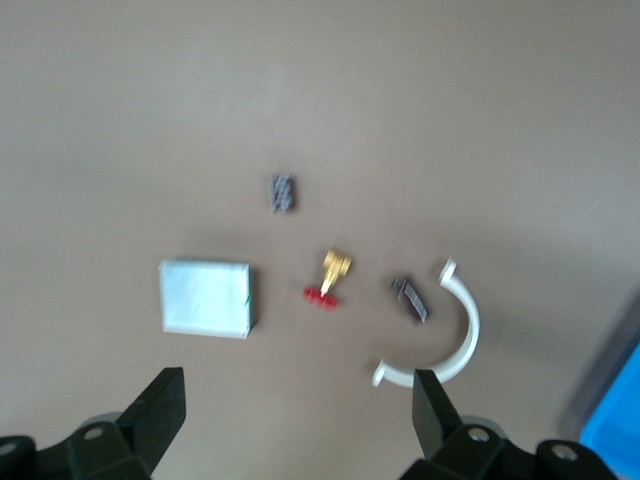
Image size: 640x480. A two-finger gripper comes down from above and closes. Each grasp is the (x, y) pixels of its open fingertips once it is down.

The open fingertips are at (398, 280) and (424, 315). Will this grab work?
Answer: No

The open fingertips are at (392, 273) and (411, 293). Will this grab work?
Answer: No

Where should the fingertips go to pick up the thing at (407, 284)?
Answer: [[396, 304], [425, 288]]

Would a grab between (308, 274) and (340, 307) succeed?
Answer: Yes

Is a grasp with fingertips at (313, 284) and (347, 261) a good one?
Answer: No

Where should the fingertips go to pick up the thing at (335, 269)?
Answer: [[319, 270], [345, 282]]

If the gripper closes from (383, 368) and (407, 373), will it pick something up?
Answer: No

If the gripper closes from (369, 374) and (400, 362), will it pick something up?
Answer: No

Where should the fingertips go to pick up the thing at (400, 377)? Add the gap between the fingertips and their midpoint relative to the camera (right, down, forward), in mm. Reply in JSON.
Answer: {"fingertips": [[390, 356], [390, 382]], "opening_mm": 41, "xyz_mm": [97, 180, 558]}

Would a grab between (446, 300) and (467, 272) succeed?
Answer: Yes

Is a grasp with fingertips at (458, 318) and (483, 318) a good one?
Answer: Yes

